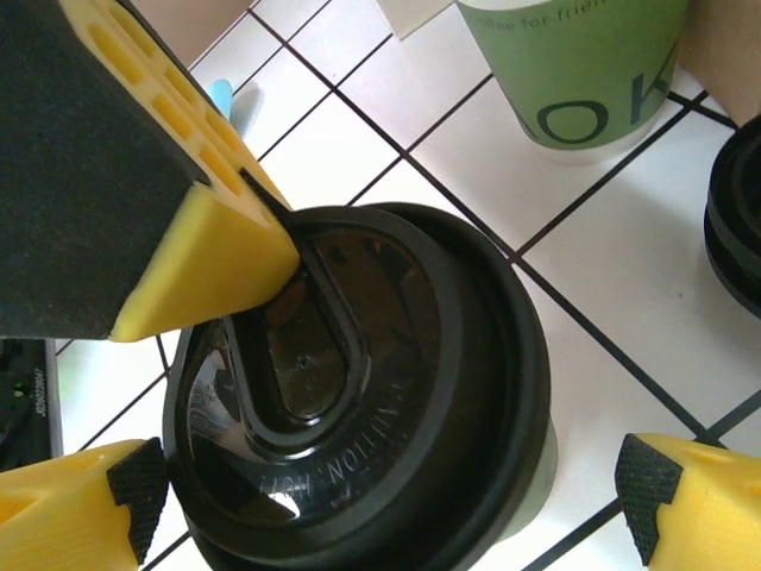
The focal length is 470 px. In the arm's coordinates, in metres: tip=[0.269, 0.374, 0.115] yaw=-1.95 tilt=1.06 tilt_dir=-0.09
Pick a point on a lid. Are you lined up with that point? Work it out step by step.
Lid: pixel (381, 406)
Spot straight below the gripper: (390, 463)
Offset right in the picture: about 0.006 m
Offset up in the picture: about 0.007 m
Picture right, in the arm's axes = (cos(yaw), sin(yaw)) = (cos(-1.95), sin(-1.95)) = (-0.370, -0.929)
Picture up, in the arm's axes = (-sin(yaw), cos(yaw)) = (0.929, -0.370)
Move = offset right * picture right + offset up * picture up = 0.006 * (-0.370, -0.929) + 0.007 * (0.929, -0.370) = (0.004, -0.008) m
Goal = tip + move = (0.269, 0.374) + (0.004, -0.008) = (0.273, 0.366) m
Distance to move = sqrt(0.004^2 + (-0.008)^2) = 0.009 m
Lined up (within 0.02 m)? 0.009 < 0.02, so yes
